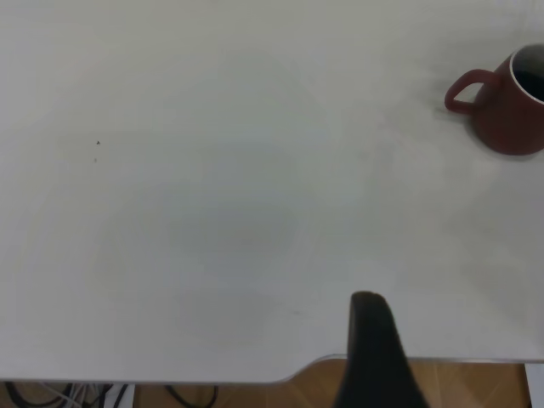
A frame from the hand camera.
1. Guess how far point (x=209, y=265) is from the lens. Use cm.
about 49 centimetres
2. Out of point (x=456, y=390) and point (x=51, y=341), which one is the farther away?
point (x=456, y=390)
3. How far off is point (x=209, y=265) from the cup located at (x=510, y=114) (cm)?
about 33 centimetres
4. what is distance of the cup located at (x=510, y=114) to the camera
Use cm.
about 52 centimetres
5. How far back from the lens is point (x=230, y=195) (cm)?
about 52 centimetres
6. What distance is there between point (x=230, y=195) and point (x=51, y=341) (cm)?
about 21 centimetres
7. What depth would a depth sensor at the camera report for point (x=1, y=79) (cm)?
about 56 centimetres
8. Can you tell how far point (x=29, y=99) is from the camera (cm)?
about 55 centimetres
